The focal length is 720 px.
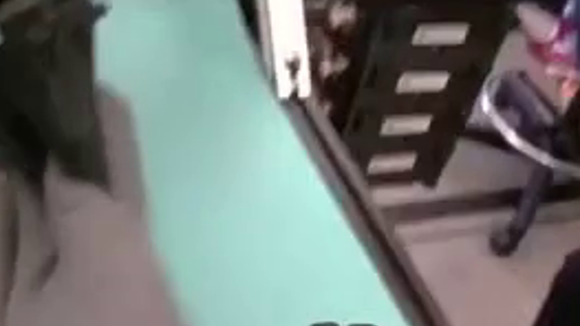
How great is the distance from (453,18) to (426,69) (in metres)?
0.047

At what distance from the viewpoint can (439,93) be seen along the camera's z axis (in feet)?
2.074

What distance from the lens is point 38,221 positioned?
27.8cm

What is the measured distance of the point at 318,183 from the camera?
36.2 centimetres

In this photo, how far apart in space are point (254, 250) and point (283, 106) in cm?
12.1

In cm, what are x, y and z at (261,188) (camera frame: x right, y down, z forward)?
(-1.4, 1.3, 35.0)

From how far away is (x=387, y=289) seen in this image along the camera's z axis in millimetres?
310

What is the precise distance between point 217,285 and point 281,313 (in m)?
0.029

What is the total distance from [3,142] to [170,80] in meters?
0.145

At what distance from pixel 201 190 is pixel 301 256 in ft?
0.195

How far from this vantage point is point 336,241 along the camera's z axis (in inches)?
12.94

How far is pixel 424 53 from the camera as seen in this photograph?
596 millimetres

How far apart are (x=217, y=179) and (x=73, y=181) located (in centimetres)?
8.4

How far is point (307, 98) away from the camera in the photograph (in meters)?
0.420

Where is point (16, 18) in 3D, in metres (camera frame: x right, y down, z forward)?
(-0.094, -0.049, 0.250)

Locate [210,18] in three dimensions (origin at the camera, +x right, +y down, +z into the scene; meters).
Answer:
(-0.051, -0.091, 0.470)

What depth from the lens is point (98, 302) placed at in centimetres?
25.4

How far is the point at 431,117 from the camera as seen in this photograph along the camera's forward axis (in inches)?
25.51
